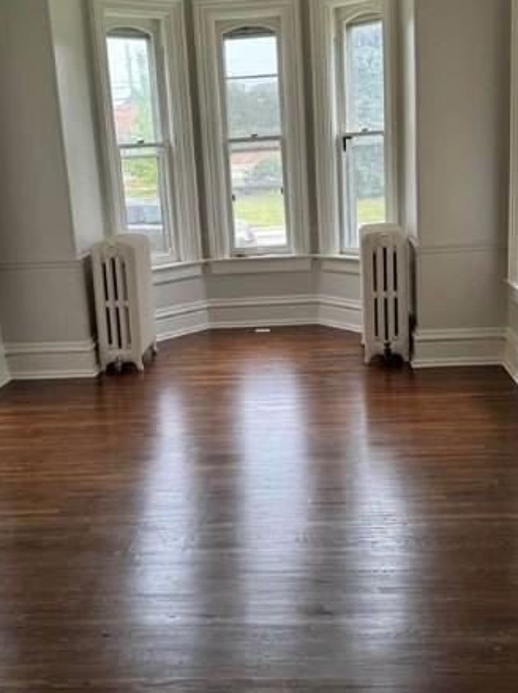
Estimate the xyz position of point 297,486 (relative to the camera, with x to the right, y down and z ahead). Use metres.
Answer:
(0.17, 0.62, 3.46)

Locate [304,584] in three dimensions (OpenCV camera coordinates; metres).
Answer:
(0.15, 0.81, 2.68)

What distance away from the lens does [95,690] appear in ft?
7.23

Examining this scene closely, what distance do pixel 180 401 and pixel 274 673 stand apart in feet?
8.62

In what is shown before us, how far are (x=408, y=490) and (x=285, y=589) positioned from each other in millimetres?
914

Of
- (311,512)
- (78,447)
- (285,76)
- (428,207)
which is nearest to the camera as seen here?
(311,512)

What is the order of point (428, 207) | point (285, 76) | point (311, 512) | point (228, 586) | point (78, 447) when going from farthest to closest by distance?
1. point (285, 76)
2. point (428, 207)
3. point (78, 447)
4. point (311, 512)
5. point (228, 586)

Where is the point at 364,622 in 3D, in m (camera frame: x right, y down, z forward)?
(0.33, 0.86, 2.45)

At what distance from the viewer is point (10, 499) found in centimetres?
351

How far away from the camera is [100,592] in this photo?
8.89 feet

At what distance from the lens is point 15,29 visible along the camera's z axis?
4.84 metres

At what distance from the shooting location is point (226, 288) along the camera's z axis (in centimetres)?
646

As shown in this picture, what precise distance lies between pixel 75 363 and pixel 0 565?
2.55 meters

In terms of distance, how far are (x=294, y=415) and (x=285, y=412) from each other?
0.08 metres

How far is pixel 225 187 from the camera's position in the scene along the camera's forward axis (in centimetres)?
625

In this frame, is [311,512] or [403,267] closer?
[311,512]

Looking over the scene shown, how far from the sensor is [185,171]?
20.0 ft

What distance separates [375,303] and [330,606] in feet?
9.53

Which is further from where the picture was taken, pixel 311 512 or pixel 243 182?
pixel 243 182

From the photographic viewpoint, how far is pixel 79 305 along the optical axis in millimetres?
5274

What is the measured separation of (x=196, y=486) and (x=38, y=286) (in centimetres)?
233

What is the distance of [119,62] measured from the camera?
19.0 feet
